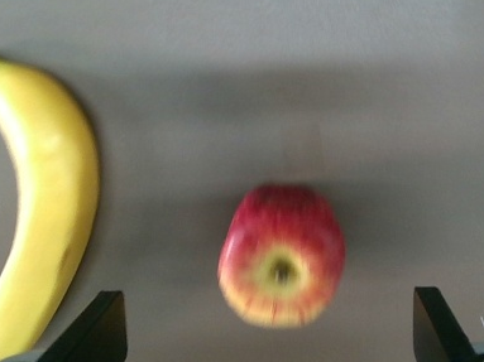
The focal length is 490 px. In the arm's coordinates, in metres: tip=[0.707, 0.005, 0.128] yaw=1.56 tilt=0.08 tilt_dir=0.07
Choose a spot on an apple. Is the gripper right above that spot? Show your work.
Apple: pixel (281, 264)
Spot straight below the gripper: (282, 208)
Offset right in the image ≈ -0.001 m
Offset up in the image ≈ -0.026 m
Image right, in the arm's axes = (cos(yaw), sin(yaw)) = (cos(1.56), sin(1.56)) = (0.011, 1.000)
Image up, in the arm's axes = (-sin(yaw), cos(yaw)) = (-1.000, 0.011)
Move = offset right * image right + offset up * image up = -0.001 * (0.011, 1.000) + (-0.026) * (-1.000, 0.011) = (0.026, -0.001) m
Target = tip + move = (0.707, 0.005) + (0.026, -0.001) = (0.733, 0.004) m
Distance to move = sqrt(0.026^2 + (-0.001)^2) = 0.026 m
Lined up (within 0.02 m)? 0.026 >= 0.02, so no
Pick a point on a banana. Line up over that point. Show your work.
Banana: pixel (42, 122)
Spot straight below the gripper: (282, 208)
Offset right in the image ≈ -0.130 m
Offset up in the image ≈ 0.043 m
Image right, in the arm's axes = (cos(yaw), sin(yaw)) = (cos(1.56), sin(1.56)) = (0.011, 1.000)
Image up, in the arm's axes = (-sin(yaw), cos(yaw)) = (-1.000, 0.011)
Move = offset right * image right + offset up * image up = -0.130 * (0.011, 1.000) + 0.043 * (-1.000, 0.011) = (-0.044, -0.130) m
Target = tip + move = (0.707, 0.005) + (-0.044, -0.130) = (0.663, -0.125) m
Distance to move = sqrt((-0.044)^2 + (-0.130)^2) = 0.137 m
Lined up before moving (within 0.02 m)? 0.137 >= 0.02, so no
